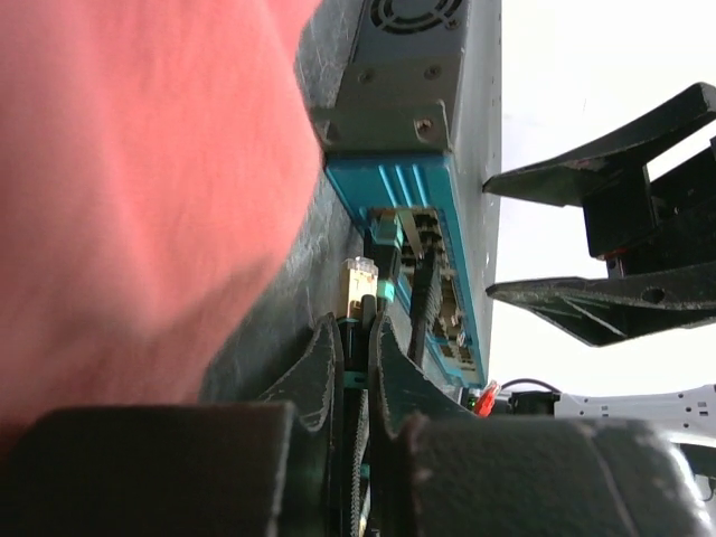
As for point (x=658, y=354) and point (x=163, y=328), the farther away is point (x=658, y=354).
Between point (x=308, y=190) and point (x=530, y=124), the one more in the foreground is point (x=308, y=190).
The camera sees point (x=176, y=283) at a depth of 8.8 cm.
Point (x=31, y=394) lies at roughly 6.2 cm from the camera.
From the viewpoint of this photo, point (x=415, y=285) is 19.7 cm away.
